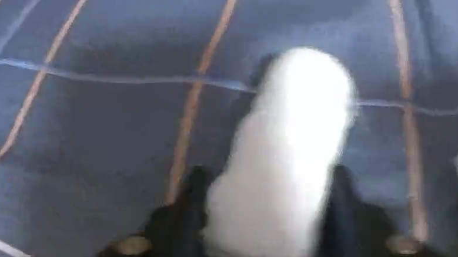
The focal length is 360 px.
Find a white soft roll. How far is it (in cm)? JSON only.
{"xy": [268, 200], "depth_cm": 9.7}
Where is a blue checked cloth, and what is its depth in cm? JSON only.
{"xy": [99, 60], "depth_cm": 16.4}
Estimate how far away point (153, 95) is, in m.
0.15
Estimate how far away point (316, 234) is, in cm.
9.4
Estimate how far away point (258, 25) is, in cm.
17.7
